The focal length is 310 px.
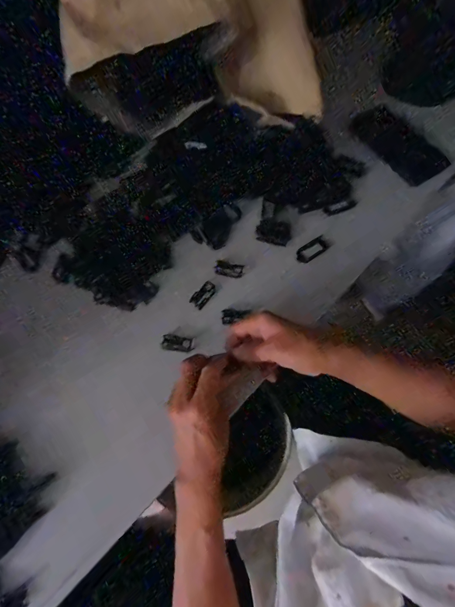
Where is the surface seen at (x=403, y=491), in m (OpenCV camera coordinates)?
(0.163, 0.174, 0.291)

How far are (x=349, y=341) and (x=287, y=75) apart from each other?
0.39 metres

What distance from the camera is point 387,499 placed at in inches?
11.30

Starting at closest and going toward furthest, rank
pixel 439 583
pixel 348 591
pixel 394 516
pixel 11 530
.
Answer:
1. pixel 439 583
2. pixel 348 591
3. pixel 394 516
4. pixel 11 530

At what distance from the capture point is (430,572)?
210 mm

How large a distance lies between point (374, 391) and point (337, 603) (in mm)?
198

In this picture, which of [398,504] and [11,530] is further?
[11,530]

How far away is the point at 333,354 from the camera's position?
379mm

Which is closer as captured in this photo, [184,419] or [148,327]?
[184,419]

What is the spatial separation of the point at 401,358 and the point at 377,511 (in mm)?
154

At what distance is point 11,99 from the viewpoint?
1.228 ft

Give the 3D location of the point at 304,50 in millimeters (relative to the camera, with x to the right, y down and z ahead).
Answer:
(106, -350, 434)

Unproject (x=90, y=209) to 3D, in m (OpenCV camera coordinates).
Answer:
(-0.196, -0.134, 0.448)

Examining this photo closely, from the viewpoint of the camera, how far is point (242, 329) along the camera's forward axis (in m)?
0.37

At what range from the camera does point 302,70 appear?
1.477ft

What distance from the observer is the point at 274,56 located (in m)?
0.44

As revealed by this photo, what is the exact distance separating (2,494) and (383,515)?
403 millimetres

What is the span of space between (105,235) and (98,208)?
0.137 ft

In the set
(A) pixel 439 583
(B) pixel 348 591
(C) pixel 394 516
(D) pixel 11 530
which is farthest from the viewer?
(D) pixel 11 530

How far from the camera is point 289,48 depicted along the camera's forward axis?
43.7 cm

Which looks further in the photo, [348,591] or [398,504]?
[398,504]

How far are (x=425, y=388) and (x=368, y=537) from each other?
16.1 cm

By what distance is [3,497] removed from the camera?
1.175ft
